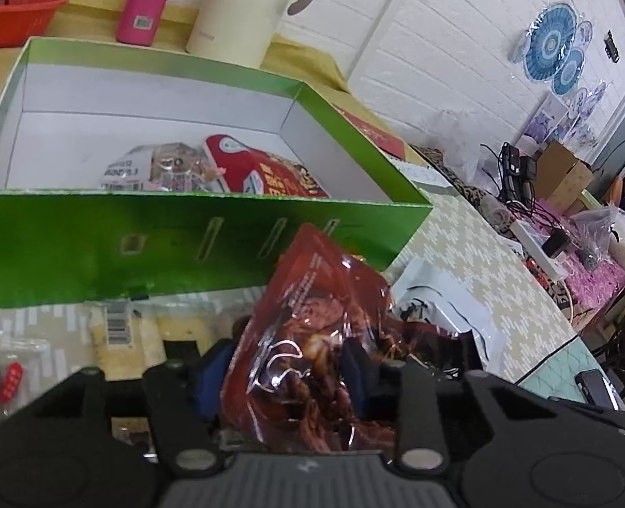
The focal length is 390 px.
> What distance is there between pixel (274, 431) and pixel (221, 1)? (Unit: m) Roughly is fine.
0.58 m.
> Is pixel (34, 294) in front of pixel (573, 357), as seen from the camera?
Yes.
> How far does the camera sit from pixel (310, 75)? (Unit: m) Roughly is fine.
0.70 m.
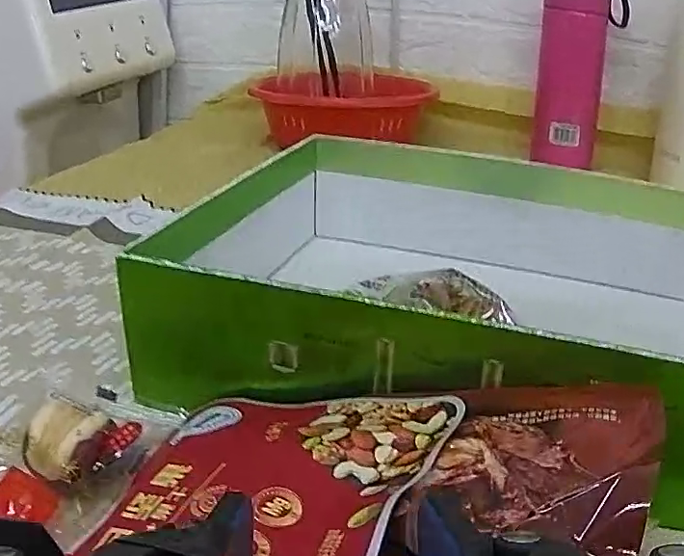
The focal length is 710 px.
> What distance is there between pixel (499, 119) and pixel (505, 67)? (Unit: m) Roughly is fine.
0.06 m.
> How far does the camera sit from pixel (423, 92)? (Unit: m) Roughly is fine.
0.71 m.
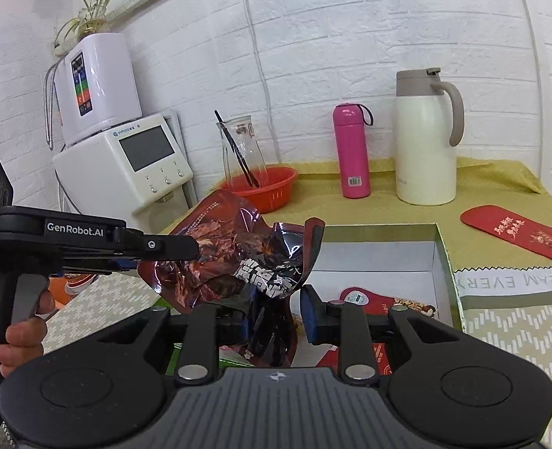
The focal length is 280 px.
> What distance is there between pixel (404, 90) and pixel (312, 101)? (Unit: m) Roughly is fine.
0.23 m.
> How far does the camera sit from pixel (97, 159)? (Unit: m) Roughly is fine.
0.64 m.
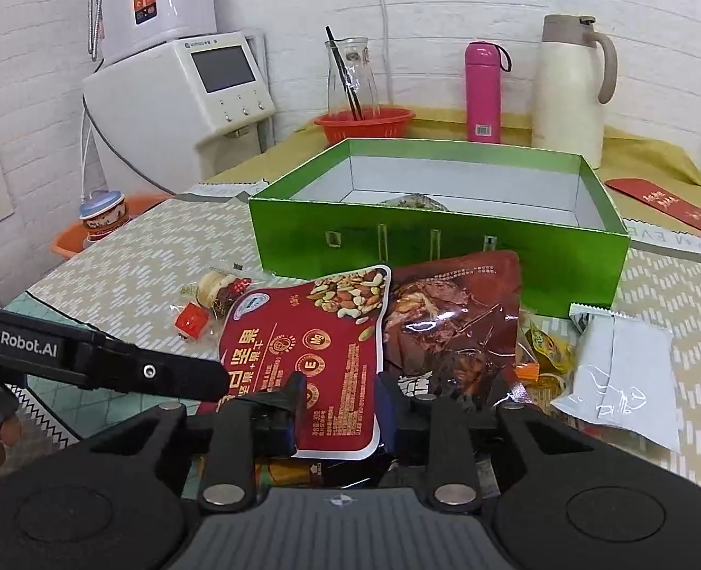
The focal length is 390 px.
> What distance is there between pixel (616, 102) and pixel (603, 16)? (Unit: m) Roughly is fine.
0.17 m.
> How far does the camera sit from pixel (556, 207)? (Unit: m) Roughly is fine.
0.40 m.
